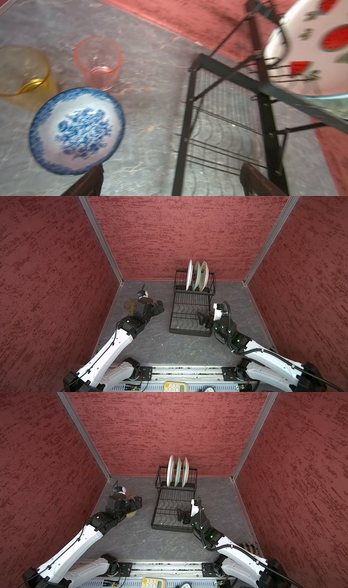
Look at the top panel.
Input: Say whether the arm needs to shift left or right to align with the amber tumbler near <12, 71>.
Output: left
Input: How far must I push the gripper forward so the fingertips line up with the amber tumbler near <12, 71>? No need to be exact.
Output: approximately 0.17 m
